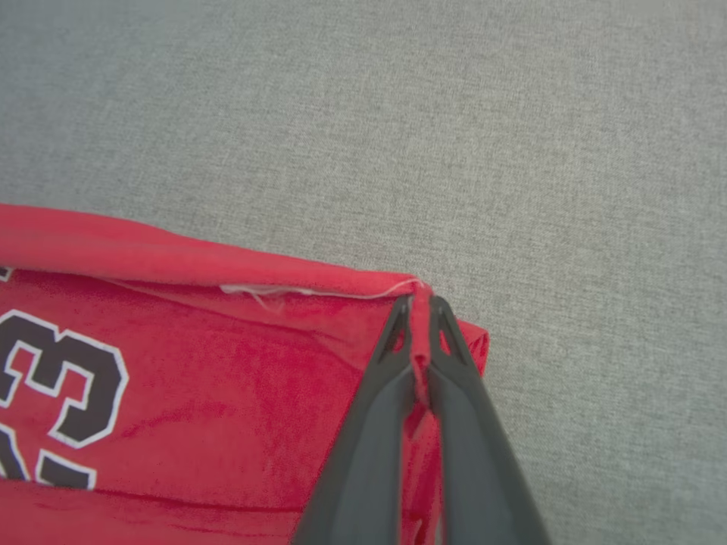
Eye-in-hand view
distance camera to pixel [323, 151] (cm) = 18
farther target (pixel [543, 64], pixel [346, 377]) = pixel [543, 64]
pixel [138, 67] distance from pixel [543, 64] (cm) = 22
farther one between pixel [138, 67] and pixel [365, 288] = pixel [138, 67]
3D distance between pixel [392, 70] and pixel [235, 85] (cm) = 8
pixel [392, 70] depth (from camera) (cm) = 19
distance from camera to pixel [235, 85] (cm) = 20
